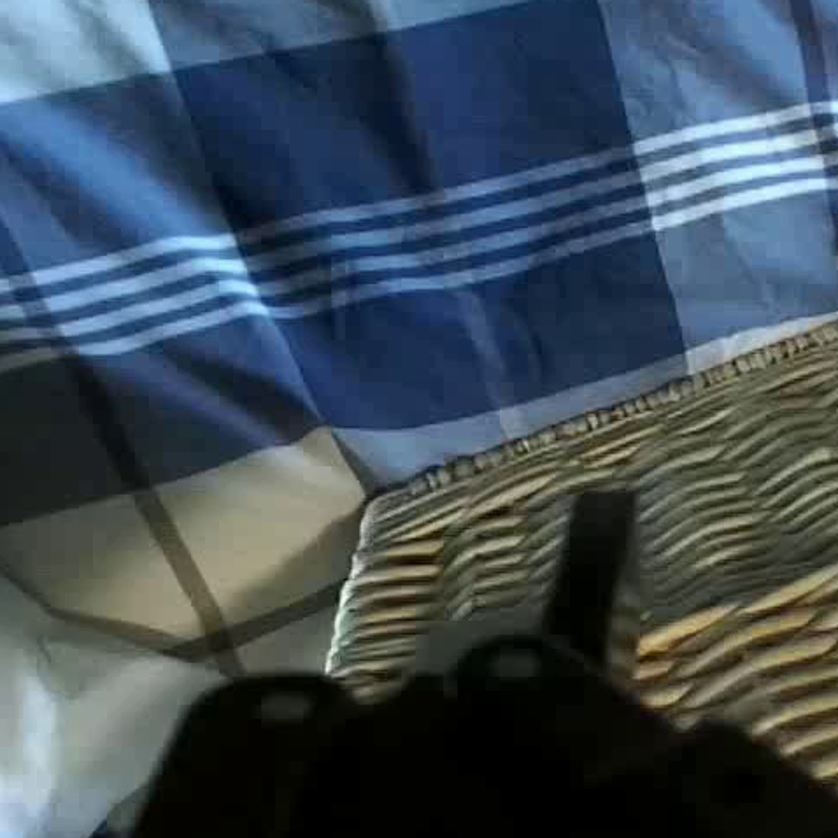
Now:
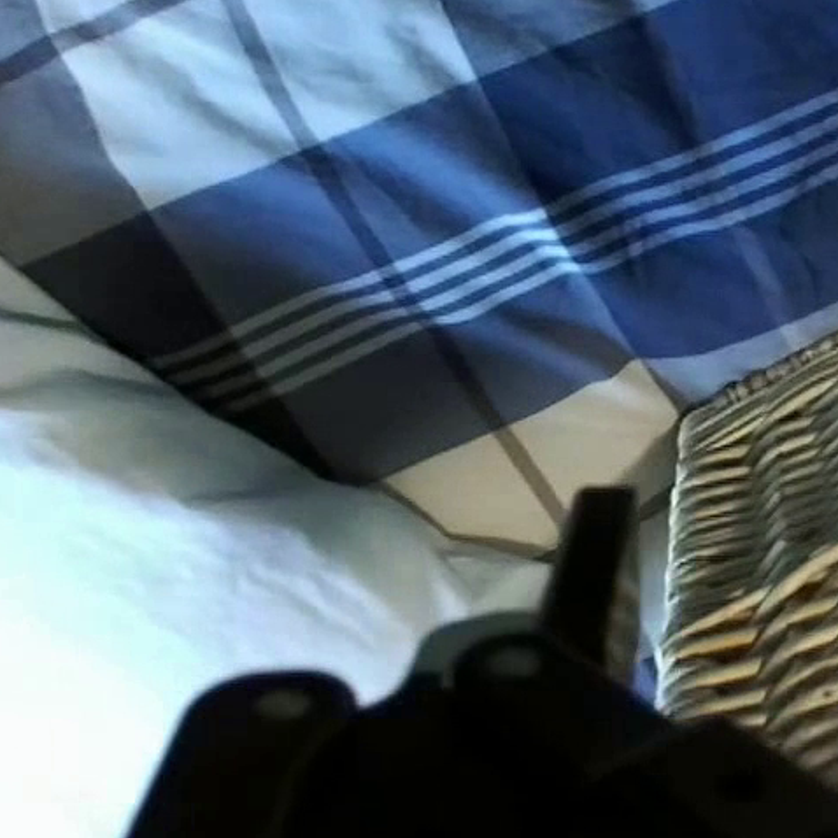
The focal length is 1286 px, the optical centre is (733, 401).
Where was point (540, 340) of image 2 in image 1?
[208, 390]
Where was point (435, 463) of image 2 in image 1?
[48, 523]
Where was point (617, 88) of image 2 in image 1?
[343, 111]
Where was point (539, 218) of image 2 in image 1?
[226, 245]
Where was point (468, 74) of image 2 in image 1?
[161, 63]
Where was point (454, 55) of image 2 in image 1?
[147, 37]
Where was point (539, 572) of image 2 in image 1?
[166, 666]
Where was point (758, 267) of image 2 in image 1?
[481, 339]
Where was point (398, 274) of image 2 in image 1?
[35, 287]
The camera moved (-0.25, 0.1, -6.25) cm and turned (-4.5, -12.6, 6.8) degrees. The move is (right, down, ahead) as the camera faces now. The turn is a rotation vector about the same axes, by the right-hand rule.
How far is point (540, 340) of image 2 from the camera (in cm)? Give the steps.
Same point in image 1: (208, 390)
Lens distortion: small
Without the rotation = (208, 390) rotated by (4.5, 12.6, -6.8) degrees = (511, 335)
Parallax in x = 511 - 540 = -29 px
Pixels from centre = 511 - 733 = -222 px
Depth = (focal length · move right - pixels from centre · move ahead) / parallax = (1286 · (-0.25) - (-222) · (-6.25)) / (-29) = (-321.5 - 1387.5) / (-29) = -1709 / (-29) = 58.9 cm
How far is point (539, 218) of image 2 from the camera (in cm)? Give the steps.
Same point in image 1: (226, 245)
Lens distortion: small
Without the rotation = (226, 245) rotated by (4.5, 12.6, -6.8) degrees = (508, 196)
Parallax in x = 508 - 539 = -31 px
Pixels from centre = 508 - 733 = -225 px
Depth = (focal length · move right - pixels from centre · move ahead) / parallax = (1286 · (-0.25) - (-225) · (-6.25)) / (-31) = (-321.5 - 1406.25) / (-31) = -1727.75 / (-31) = 55.7 cm
